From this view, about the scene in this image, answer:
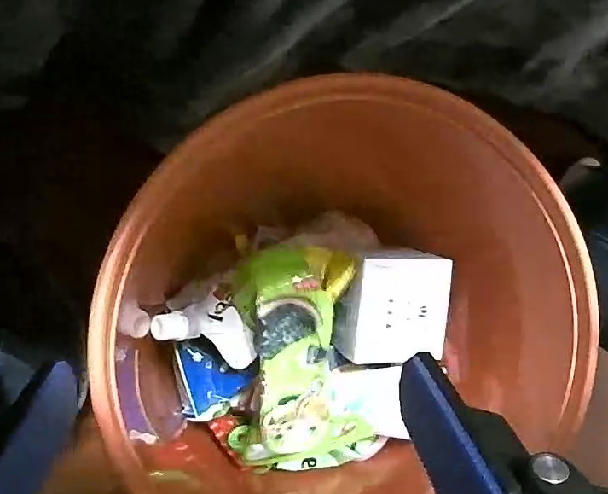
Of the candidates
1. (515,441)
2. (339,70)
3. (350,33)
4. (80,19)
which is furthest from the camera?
(339,70)

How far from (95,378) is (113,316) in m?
0.025

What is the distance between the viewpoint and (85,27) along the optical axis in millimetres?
175

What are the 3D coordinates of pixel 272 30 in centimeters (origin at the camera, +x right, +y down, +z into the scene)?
(-1.0, -7.8, 17.7)

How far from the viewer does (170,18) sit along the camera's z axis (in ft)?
0.559

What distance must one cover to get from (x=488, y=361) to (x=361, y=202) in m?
0.134

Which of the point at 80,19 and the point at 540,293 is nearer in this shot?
the point at 80,19

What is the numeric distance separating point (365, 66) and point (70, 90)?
141mm

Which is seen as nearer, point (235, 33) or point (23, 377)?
point (235, 33)

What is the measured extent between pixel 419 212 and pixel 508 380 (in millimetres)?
120

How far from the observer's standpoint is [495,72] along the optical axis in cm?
25.3

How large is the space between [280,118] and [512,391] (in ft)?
0.670

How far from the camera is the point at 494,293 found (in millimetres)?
311

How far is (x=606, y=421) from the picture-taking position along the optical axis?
554 millimetres

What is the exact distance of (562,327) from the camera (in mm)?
253

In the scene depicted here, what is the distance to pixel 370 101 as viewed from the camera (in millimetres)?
236

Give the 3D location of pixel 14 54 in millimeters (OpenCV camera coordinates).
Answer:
(-115, -78, 178)

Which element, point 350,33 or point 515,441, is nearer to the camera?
point 515,441

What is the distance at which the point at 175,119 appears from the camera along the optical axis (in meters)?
0.230

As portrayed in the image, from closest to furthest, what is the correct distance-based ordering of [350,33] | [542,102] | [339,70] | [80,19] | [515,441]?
[515,441] → [80,19] → [350,33] → [339,70] → [542,102]

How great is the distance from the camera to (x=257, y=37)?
17.9 centimetres

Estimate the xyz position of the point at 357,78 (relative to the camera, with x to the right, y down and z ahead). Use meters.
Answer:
(0.025, -0.074, 0.223)

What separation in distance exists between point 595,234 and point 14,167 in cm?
50.8
